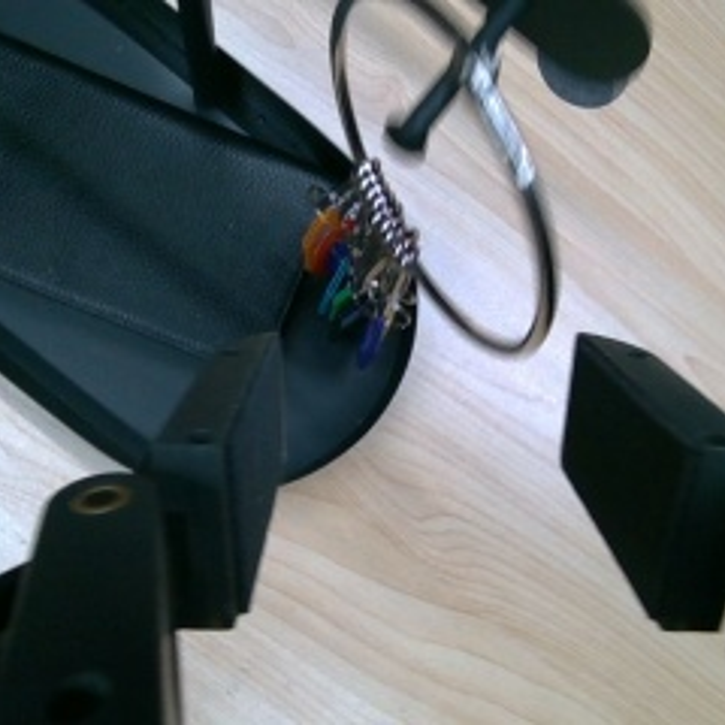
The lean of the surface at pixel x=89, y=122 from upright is 76 deg.
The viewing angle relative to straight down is 10 deg.
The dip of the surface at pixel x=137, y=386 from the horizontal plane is 1 deg.
